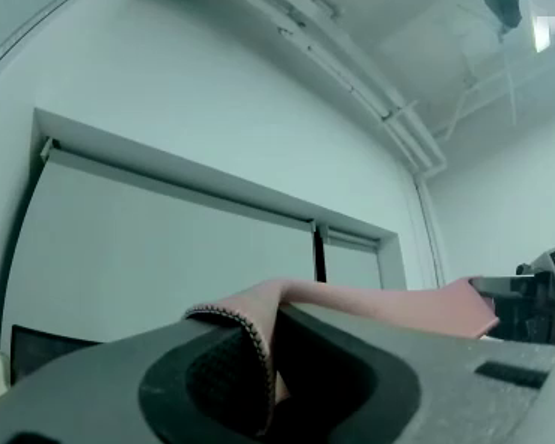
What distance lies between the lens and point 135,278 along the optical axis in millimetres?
678

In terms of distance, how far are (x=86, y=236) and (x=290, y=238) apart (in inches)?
35.65

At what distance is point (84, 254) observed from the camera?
58.8 centimetres

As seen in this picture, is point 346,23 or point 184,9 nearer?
point 184,9

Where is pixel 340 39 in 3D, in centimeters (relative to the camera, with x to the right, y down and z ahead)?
(43.1, -118.8, 117.8)

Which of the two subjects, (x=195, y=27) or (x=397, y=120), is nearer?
(x=195, y=27)

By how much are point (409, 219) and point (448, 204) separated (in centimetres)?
111.1

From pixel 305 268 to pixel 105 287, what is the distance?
2.988ft

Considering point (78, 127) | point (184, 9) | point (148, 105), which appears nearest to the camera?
point (78, 127)

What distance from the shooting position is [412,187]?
101.40 inches

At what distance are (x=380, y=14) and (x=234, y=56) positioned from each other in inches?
65.79

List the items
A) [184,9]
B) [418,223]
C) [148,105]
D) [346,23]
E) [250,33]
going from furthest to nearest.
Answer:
[418,223] > [346,23] > [250,33] > [184,9] > [148,105]

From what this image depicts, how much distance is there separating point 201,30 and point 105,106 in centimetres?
85.0

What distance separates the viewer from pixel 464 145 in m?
2.53

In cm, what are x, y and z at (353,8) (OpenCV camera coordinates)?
(74.1, -195.2, 149.3)

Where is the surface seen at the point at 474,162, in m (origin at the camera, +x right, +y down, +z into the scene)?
(2.639, -0.716, 2.398)

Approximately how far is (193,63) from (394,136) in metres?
2.03

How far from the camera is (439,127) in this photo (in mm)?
2709

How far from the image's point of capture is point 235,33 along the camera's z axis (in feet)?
3.92

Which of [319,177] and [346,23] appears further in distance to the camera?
[346,23]

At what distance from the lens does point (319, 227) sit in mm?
1422

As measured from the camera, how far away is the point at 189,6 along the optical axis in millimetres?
992

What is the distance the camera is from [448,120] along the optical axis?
2.78 meters
